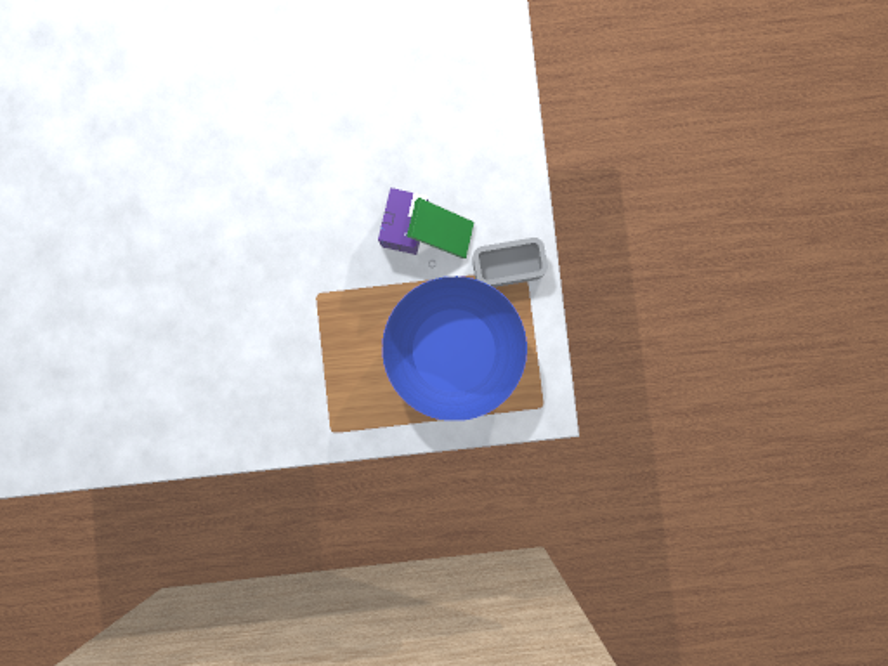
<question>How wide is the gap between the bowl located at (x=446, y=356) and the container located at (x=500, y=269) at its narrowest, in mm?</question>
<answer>11 mm.</answer>
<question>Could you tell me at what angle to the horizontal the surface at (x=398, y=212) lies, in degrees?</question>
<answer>0 degrees.</answer>
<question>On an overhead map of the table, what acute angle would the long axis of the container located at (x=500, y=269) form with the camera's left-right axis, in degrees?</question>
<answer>10 degrees.</answer>
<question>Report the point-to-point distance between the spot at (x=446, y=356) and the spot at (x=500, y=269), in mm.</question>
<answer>166 mm.</answer>
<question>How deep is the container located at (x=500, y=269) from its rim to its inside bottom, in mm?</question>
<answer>30 mm.</answer>
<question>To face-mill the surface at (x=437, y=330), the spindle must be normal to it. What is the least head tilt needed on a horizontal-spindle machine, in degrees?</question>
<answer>90 degrees.</answer>
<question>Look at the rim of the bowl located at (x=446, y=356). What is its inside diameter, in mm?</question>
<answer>217 mm.</answer>
